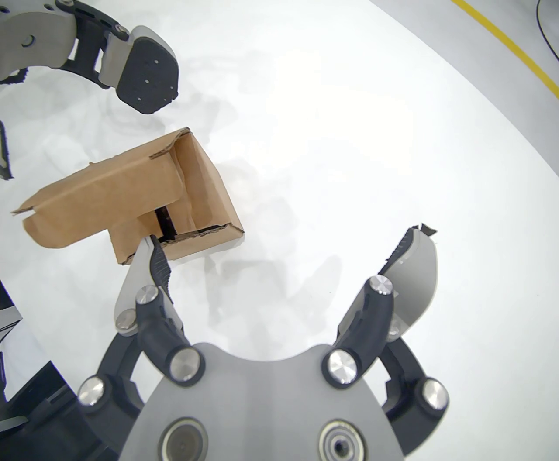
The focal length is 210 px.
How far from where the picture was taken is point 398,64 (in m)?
0.250

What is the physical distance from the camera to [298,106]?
0.245 meters

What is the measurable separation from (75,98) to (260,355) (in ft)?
1.239

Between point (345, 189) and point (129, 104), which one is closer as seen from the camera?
point (129, 104)

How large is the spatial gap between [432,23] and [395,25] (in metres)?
1.417

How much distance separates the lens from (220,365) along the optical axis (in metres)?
0.061

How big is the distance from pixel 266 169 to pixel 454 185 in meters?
0.222

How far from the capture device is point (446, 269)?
0.727 ft

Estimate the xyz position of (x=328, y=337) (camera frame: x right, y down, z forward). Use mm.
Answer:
(59, 119, 215)

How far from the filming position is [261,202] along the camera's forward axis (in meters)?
0.233

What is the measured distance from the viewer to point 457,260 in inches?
8.76

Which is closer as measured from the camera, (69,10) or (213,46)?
(69,10)

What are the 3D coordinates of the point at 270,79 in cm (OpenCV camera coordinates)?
(-0.1, -17.3, 25.0)

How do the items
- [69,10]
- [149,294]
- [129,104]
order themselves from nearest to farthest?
[149,294], [69,10], [129,104]

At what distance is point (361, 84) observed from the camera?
248 mm

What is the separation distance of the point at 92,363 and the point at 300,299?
234mm

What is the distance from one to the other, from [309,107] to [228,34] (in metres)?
0.144

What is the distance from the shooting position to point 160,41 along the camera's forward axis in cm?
13.9

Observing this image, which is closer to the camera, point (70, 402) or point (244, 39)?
point (244, 39)

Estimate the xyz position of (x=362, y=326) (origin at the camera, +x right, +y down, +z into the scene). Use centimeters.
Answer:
(2.9, 3.4, 6.6)

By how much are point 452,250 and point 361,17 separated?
1.041 ft

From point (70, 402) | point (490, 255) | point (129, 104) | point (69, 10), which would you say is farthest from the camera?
point (70, 402)

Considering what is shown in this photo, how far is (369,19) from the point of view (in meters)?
0.258
